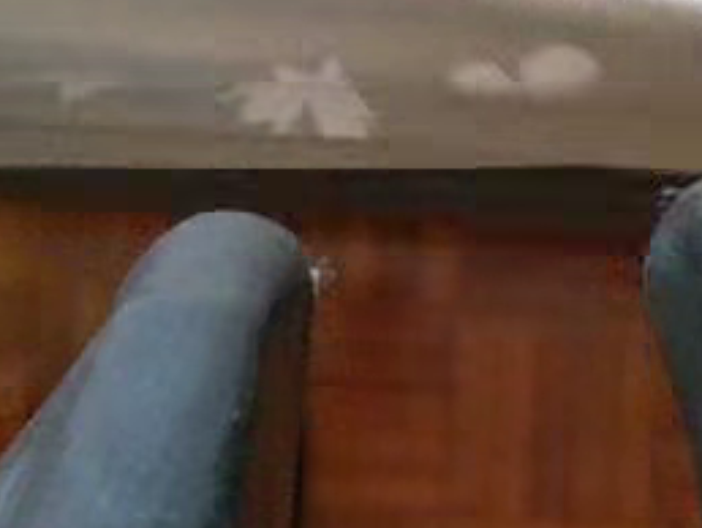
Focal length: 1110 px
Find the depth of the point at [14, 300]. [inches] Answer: 27.7
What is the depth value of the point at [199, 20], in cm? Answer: 28.8
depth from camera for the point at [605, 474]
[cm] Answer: 70.4
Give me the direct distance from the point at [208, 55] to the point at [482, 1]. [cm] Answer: 7.5
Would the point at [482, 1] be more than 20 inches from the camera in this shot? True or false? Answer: false
